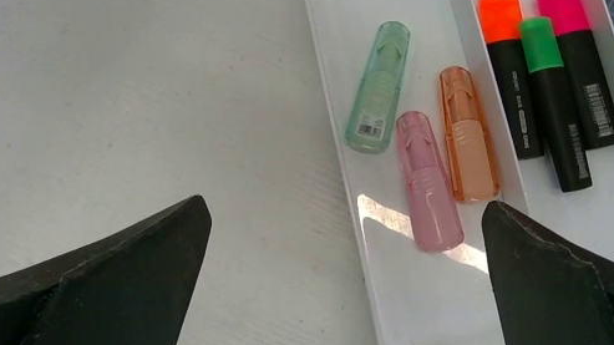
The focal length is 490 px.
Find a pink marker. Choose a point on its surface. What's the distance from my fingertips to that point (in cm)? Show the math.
Where the fingertips would meet: at (344, 212), depth ~ 14.9 cm
Pink marker: at (437, 232), depth ~ 28.0 cm
Forward = object depth - fingertip depth = 28.0 - 14.9 = 13.1 cm
Right of the fingertips ~ 4.8 cm
Down from the fingertips ~ 2.6 cm
Distance = sqrt(forward**2 + right**2 + down**2) = sqrt(13.1**2 + 4.8**2 + 2.6**2) = 14.2 cm
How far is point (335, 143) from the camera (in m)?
0.305
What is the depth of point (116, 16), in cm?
32.4
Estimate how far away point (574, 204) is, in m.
0.294
